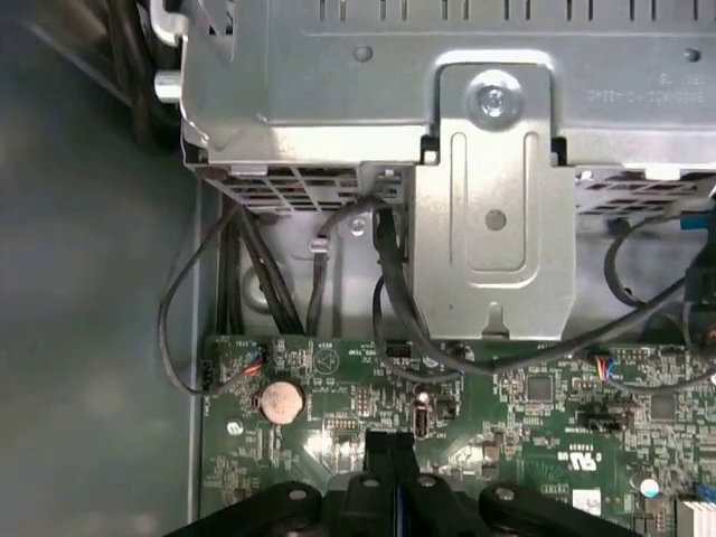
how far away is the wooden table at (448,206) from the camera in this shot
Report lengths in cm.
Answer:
Wooden table not visible
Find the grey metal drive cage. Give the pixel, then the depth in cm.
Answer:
(492,167), 13.4 centimeters
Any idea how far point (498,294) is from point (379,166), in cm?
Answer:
5.4 centimeters
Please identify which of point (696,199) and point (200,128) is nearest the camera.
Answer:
Point (200,128)
